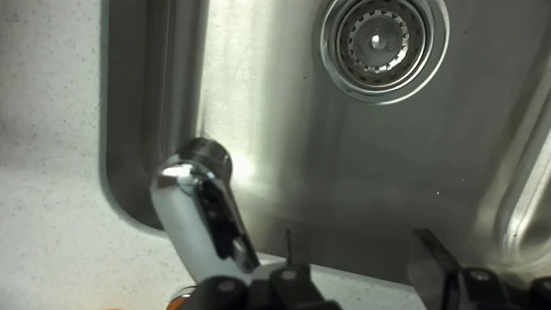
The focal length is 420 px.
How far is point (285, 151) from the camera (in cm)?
43.0
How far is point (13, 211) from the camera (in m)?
0.319
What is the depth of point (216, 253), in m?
0.147
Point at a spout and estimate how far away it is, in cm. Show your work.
Location: (181, 219)
Opposite edges: (163, 227), (236, 205)
Span in the image = sqrt((236 - 163)**2 + (227 - 205)**2) = 76 px
True span ~ 2.6 cm
Distance = focal length * true span / span in the image = 420 * 2.6 / 76 = 14.4 cm
